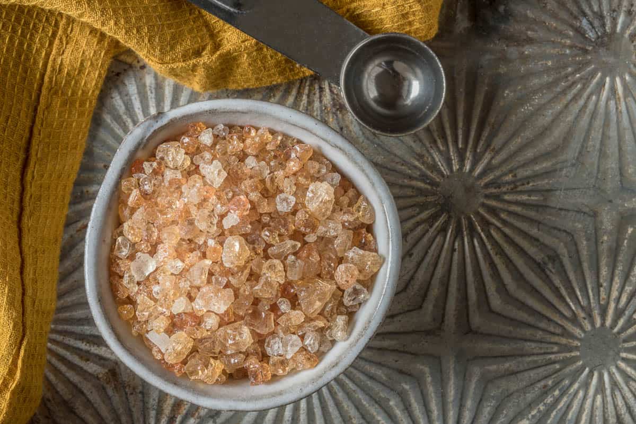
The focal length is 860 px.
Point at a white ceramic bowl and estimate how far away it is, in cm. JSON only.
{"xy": [109, 222], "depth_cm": 24.3}
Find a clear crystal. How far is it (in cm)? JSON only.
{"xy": [213, 299], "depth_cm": 23.7}
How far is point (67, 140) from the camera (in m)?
0.27
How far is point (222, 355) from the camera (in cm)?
24.3
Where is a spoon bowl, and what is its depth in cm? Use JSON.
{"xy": [392, 83], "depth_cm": 26.0}
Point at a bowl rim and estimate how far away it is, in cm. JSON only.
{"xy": [282, 117], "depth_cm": 24.2}
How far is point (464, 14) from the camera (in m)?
0.27
